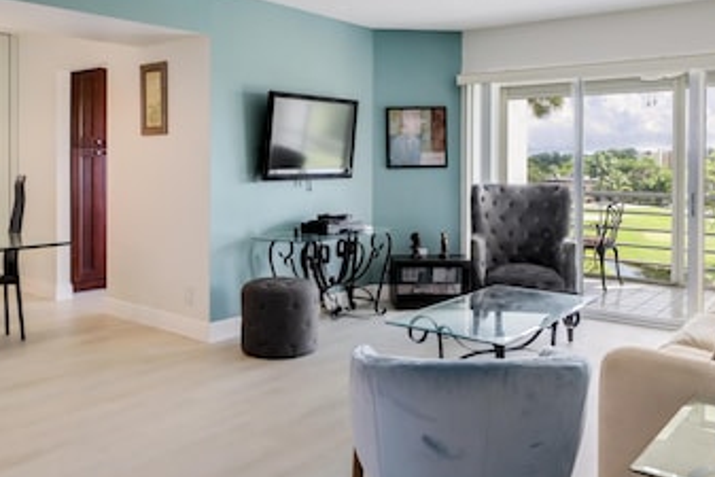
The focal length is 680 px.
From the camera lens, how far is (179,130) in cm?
496

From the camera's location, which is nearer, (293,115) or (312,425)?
(312,425)

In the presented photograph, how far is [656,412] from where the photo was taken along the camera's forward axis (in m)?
2.24

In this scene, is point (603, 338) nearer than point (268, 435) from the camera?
No

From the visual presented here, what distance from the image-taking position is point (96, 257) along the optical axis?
6.58 meters

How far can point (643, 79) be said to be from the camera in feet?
17.6

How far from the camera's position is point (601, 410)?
2.35 metres

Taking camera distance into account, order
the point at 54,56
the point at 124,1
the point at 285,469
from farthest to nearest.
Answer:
the point at 54,56 > the point at 124,1 > the point at 285,469

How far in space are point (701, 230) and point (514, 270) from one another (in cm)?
144

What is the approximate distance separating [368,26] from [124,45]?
2.09m

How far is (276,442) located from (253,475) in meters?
0.34

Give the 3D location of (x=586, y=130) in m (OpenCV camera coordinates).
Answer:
(1.95, -0.93, 5.68)

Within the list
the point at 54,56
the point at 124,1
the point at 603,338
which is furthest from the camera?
the point at 54,56

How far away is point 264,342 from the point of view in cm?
446

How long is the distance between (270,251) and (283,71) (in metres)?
1.41

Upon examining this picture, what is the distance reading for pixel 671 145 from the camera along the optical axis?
5.38 metres

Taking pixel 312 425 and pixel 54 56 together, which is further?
pixel 54 56

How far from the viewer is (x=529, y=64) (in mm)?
5720

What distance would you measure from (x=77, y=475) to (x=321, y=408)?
121 cm

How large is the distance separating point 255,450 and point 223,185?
89.0 inches

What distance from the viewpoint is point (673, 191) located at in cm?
553

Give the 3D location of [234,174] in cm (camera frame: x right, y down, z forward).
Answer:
(-90, -48, 497)

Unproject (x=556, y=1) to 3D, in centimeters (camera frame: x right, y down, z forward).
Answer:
(148, -177, 488)
